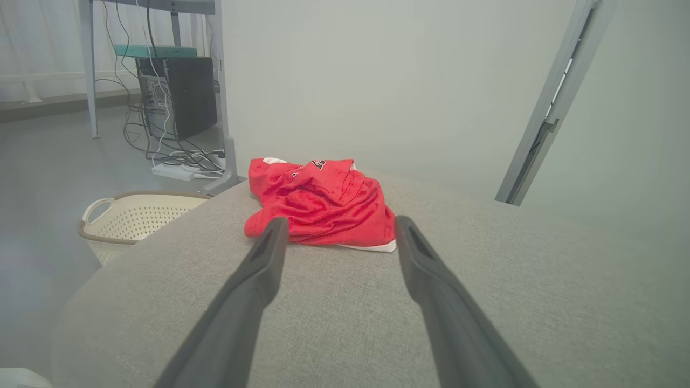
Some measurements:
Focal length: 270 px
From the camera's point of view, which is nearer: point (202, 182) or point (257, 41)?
point (257, 41)

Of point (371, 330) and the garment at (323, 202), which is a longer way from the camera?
garment at (323, 202)

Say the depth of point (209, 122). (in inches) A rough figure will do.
70

